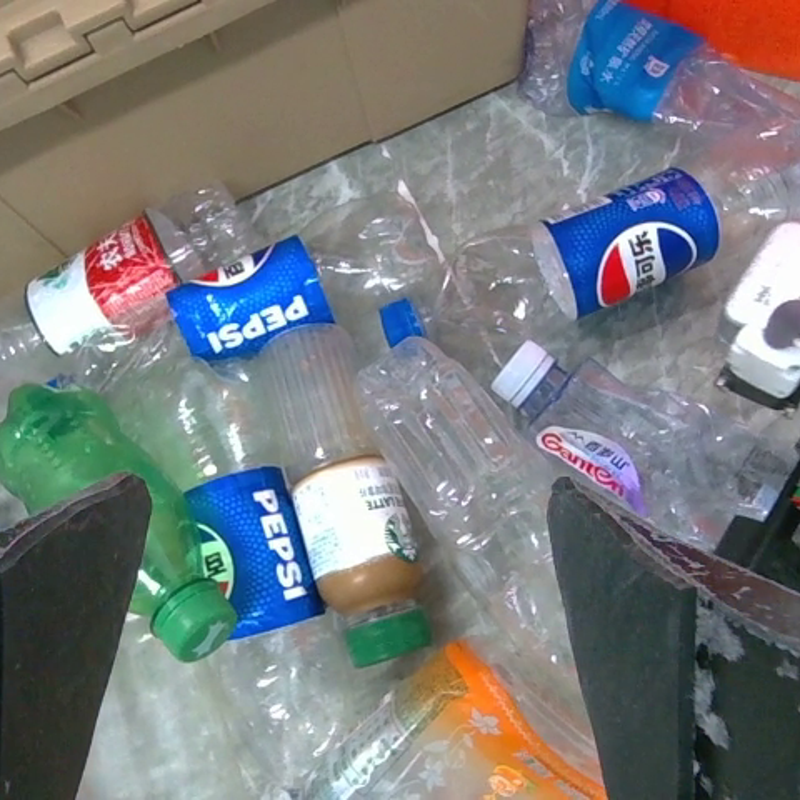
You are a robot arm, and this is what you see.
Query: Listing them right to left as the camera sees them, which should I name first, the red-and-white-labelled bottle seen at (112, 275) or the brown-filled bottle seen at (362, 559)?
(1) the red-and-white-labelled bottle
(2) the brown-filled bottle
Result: 2
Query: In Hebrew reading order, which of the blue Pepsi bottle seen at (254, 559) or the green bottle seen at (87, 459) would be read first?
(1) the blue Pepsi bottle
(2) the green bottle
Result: 1
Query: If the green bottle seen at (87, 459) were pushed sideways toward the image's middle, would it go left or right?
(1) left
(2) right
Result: 2
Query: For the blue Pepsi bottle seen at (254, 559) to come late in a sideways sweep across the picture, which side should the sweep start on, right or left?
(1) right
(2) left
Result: 1
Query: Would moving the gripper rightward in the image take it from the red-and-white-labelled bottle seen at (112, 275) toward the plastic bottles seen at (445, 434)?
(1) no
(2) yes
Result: 2
